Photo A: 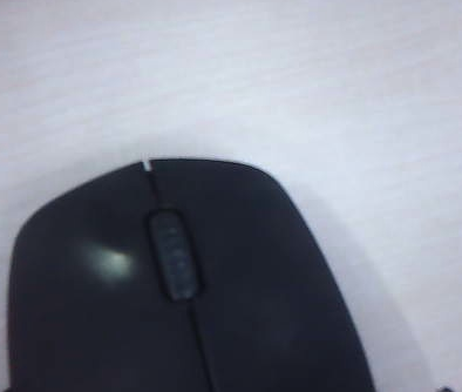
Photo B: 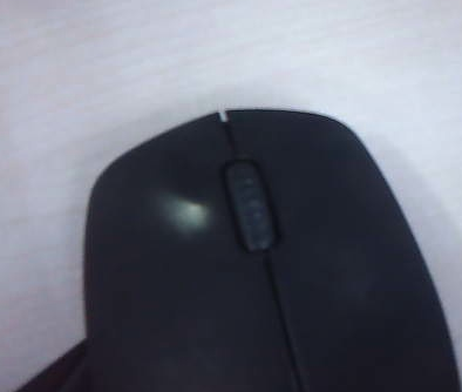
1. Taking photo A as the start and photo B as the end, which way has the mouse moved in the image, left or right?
right
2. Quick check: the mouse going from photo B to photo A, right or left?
left
